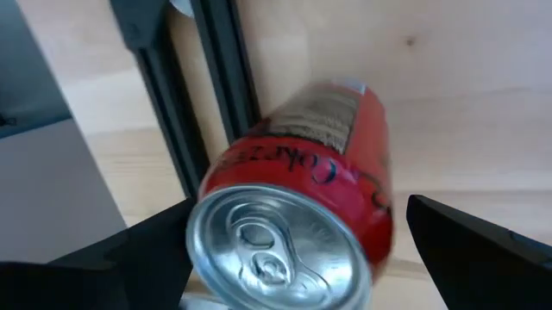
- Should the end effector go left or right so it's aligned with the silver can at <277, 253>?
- left
